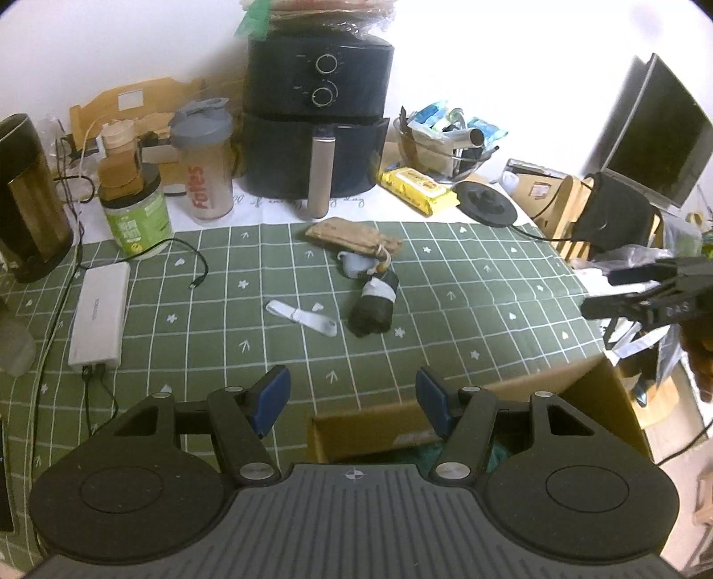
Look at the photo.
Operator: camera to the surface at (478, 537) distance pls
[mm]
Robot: 41 millimeters
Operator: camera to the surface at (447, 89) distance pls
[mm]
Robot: 766 millimeters
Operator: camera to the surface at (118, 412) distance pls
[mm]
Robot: 288 millimeters
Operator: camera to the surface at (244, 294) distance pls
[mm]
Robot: 420 millimeters
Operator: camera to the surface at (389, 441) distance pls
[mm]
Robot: 219 millimeters
